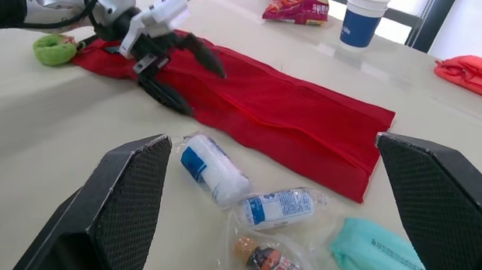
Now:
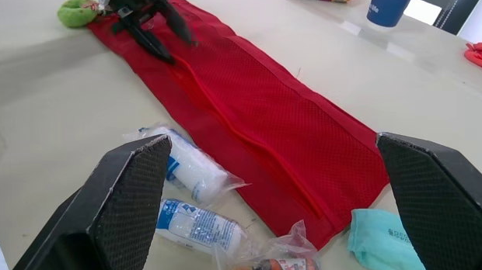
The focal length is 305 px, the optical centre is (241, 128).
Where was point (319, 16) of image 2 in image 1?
[294, 39]
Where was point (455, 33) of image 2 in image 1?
[425, 51]
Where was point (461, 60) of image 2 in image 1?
[431, 77]
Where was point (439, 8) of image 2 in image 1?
[409, 28]
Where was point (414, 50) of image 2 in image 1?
[387, 68]
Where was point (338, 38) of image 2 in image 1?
[313, 60]
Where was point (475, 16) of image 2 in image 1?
[442, 34]
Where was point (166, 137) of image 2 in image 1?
on the gripper
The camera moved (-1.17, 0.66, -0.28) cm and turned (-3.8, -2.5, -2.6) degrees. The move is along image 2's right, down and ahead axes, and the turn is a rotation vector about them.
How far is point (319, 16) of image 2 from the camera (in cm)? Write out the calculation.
Match in image 1: (294, 39)
Lens distortion: small
With the camera's turn undone = (294, 39) rotated by (3.8, 2.5, 2.6) degrees = (314, 19)
Shift in x = 314 − 319 = -5 px, too small to triangulate
Depth by eye ≈ 57.6 cm
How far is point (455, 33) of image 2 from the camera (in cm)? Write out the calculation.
Match in image 1: (425, 51)
Lens distortion: small
With the camera's turn undone = (425, 51) rotated by (3.8, 2.5, 2.6) degrees = (451, 36)
Shift in x = 451 − 455 = -4 px, too small to triangulate
Depth by eye ≈ 73.5 cm
